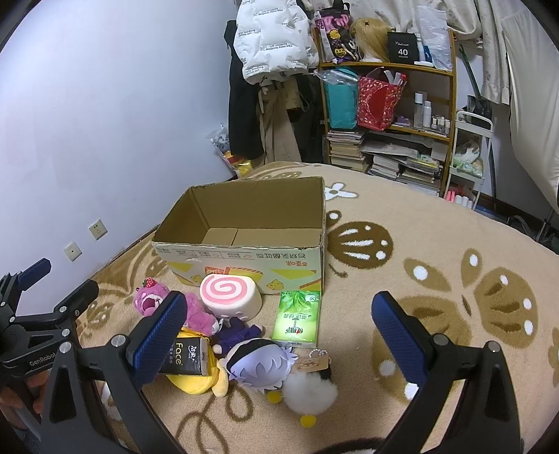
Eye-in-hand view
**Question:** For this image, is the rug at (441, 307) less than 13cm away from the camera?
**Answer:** no

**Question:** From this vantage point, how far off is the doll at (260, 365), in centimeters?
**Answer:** Somewhere near 19.9cm.

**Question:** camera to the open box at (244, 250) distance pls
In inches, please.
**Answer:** 9.9in, roughly.

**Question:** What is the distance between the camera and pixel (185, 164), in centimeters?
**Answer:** Roughly 120.4cm.

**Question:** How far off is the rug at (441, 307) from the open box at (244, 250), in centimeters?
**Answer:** Just about 28.7cm.

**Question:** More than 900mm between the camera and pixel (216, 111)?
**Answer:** yes

